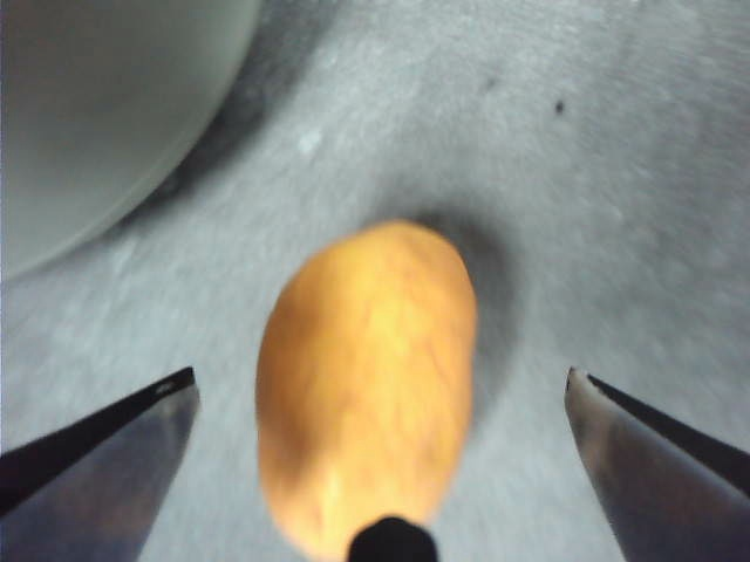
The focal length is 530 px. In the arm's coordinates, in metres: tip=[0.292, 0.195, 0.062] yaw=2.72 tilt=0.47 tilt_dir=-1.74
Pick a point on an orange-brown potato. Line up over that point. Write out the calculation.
Orange-brown potato: pixel (363, 389)
Where the gripper would land: (383, 381)
Gap right in the image ≈ -0.004 m
Gap up in the image ≈ -0.002 m
Image right, in the arm's axes = (cos(yaw), sin(yaw)) = (cos(2.72), sin(2.72)) = (-0.912, 0.409)
Image up, in the arm's axes = (-sin(yaw), cos(yaw)) = (-0.409, -0.912)
Move = gap right × image right + gap up × image up = -0.004 × (-0.912, 0.409) + (-0.002) × (-0.409, -0.912) = (0.004, 0.000) m
New position = tip + move = (0.292, 0.195) + (0.004, 0.000) = (0.296, 0.195) m
Distance to move = √(0.004² + 0.000²) = 0.004 m
Lined up already (within 0.02 m)? 0.004 < 0.02, so yes
